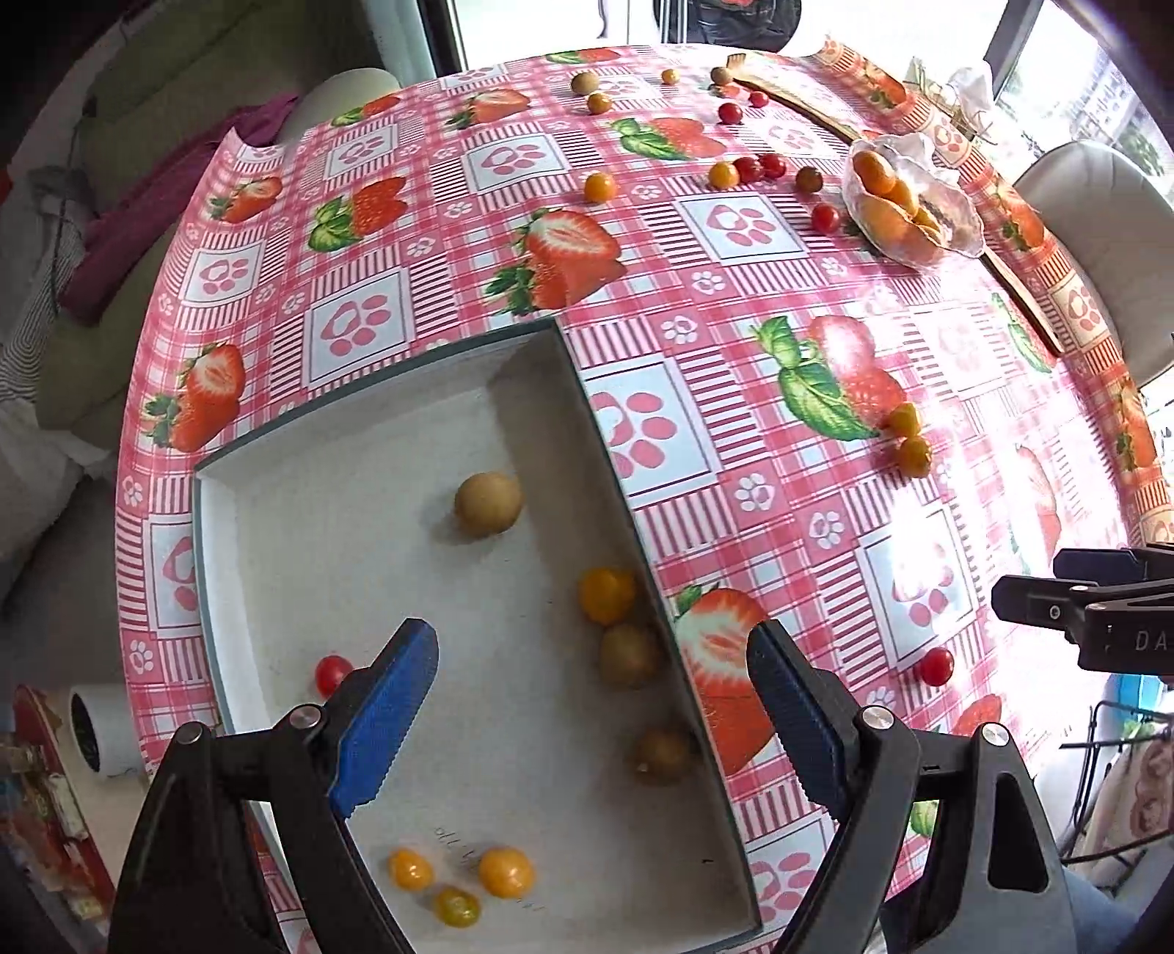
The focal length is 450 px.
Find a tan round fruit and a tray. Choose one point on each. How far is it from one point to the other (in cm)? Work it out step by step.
Tan round fruit: at (487, 503), depth ~ 17.4 cm
Tray: at (219, 601), depth ~ 16.9 cm
Offset across the image ~ 15.7 cm
Depth offset = 17.4 - 16.9 = 0.5 cm
Total distance = sqrt(offset across the image**2 + depth offset**2) = sqrt(15.7**2 + 0.5**2) = 15.7 cm
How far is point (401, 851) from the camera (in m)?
0.148
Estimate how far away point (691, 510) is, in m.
0.201
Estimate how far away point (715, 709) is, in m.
0.178
